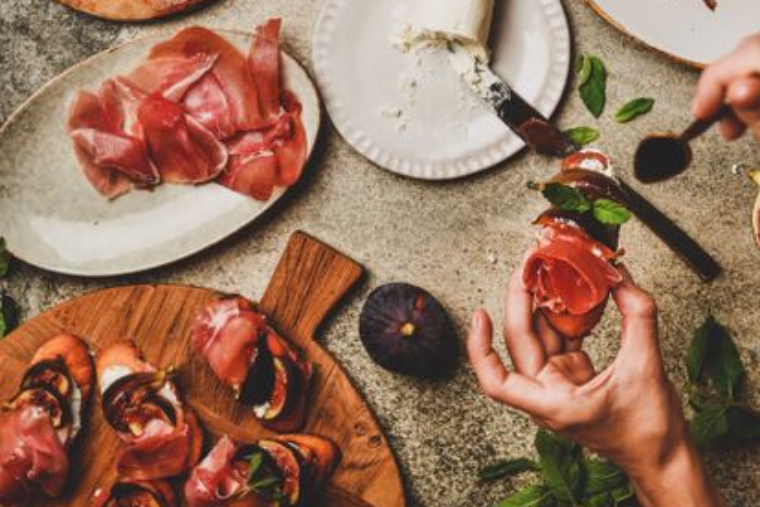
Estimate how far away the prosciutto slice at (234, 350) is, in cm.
78.1
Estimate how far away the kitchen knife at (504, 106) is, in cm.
78.7
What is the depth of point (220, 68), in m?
0.803
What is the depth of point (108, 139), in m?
0.809
